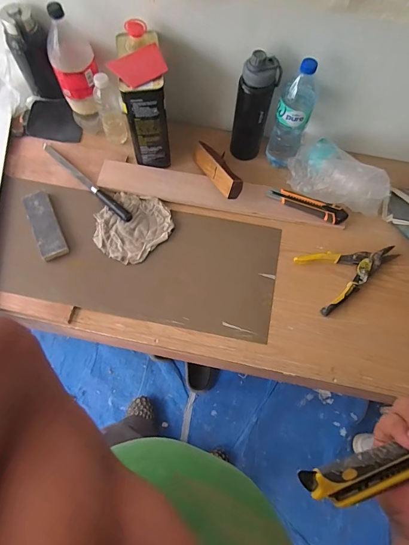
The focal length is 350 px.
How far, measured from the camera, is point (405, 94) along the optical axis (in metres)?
0.748

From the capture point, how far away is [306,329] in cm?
76.6

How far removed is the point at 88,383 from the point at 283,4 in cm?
127.8

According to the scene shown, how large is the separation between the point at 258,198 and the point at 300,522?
3.544 feet

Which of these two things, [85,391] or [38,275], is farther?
[85,391]

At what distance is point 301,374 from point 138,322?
14.31 inches

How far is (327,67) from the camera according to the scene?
0.723 meters

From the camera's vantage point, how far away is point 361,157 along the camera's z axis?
3.071 feet

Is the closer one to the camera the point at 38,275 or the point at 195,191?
the point at 38,275

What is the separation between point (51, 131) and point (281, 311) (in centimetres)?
75.9

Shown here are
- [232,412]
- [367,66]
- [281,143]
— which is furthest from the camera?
[232,412]

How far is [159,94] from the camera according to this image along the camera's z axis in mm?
717

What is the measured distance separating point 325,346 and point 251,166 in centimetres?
49.2

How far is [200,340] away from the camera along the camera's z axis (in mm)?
763

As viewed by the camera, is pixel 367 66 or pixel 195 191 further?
pixel 195 191

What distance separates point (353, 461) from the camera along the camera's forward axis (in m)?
0.259

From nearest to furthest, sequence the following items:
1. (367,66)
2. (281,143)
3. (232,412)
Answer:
(367,66) < (281,143) < (232,412)

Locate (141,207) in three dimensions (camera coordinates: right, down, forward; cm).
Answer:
(-15.4, -16.0, 86.0)

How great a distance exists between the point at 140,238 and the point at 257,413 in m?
0.840

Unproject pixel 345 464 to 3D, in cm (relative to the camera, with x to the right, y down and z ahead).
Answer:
(10.3, 14.0, 25.7)

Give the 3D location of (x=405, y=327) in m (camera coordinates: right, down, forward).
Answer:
(0.434, 0.118, 0.764)

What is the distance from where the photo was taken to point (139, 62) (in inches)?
28.37

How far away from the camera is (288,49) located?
0.712 m
